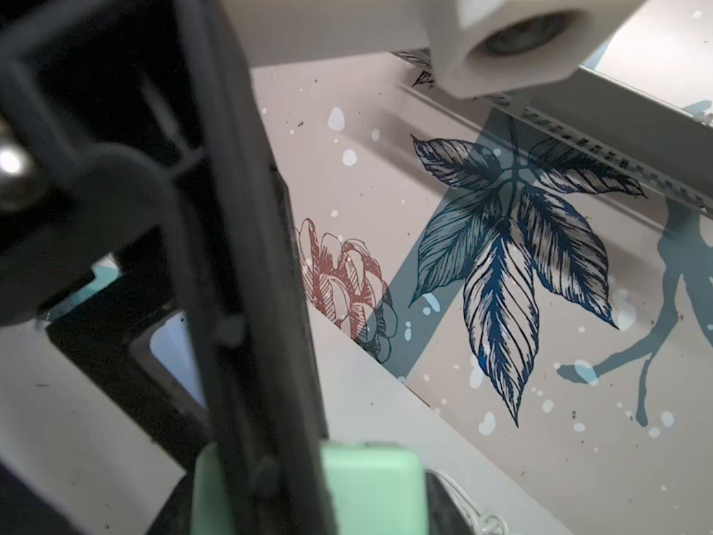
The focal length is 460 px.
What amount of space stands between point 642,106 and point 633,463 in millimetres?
386

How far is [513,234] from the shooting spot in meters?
0.626

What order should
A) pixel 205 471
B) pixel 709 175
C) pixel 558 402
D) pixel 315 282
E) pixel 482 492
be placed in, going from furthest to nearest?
pixel 315 282
pixel 558 402
pixel 482 492
pixel 709 175
pixel 205 471

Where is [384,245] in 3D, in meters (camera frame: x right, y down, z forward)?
(0.038, -0.033, 0.688)

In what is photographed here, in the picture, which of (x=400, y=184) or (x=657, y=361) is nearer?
(x=657, y=361)

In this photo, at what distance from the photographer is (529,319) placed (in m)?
0.623

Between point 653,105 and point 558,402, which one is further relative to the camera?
point 558,402

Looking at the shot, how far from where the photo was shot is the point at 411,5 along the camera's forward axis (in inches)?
3.59

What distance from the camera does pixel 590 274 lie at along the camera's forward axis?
0.597m

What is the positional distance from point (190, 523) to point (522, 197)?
23.86 inches

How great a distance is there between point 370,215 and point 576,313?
29.1 centimetres

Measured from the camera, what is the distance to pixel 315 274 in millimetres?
726

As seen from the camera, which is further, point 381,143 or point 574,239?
point 381,143

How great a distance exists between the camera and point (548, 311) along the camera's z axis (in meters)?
0.615

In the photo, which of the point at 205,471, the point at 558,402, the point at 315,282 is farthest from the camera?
the point at 315,282

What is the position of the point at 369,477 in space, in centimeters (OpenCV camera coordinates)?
(0.2, 3.2, 8.1)

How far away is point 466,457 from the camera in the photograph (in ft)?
1.900

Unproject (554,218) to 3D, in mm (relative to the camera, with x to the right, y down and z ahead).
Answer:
(245, -61, 608)

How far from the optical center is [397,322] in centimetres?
68.2

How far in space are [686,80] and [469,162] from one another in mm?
246

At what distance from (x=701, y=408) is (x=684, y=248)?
0.164 meters

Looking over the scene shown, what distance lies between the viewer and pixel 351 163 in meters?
0.703

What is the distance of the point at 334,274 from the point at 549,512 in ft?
1.290
